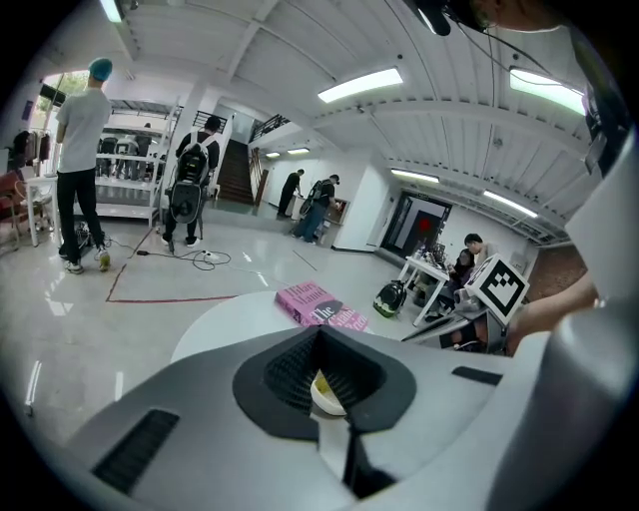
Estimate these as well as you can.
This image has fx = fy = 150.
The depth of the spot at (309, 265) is 240.4 cm.
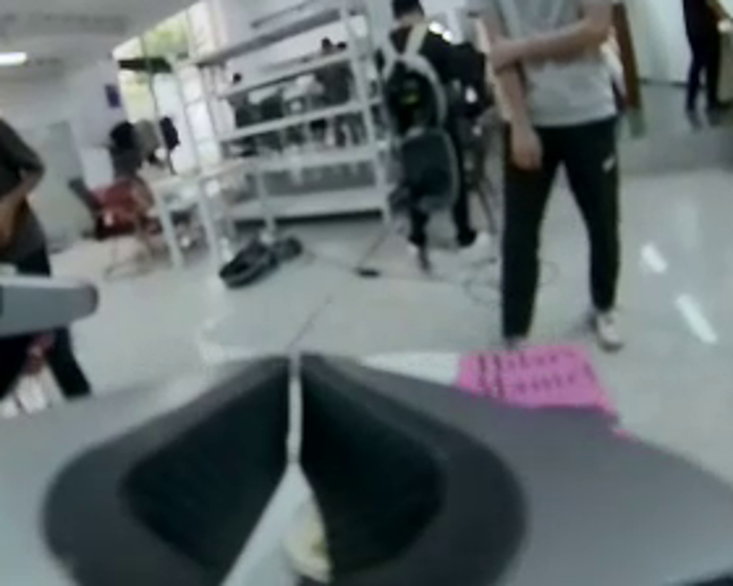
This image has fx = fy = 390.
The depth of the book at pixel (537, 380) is 46.5 cm.
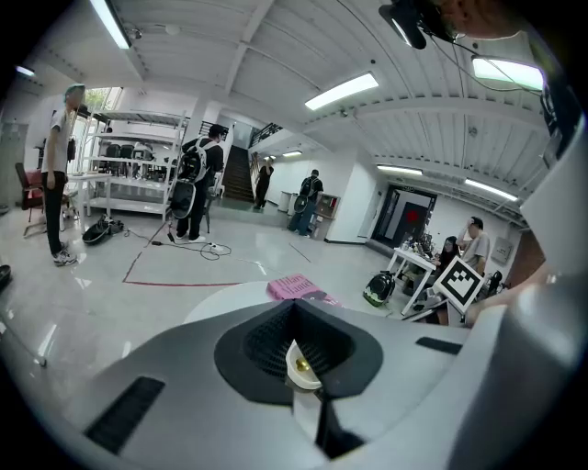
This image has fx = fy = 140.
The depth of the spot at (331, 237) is 377.1 cm.
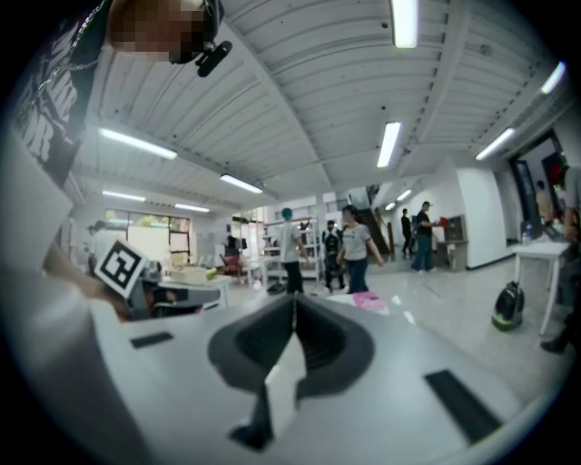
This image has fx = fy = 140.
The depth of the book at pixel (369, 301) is 77.2 cm.
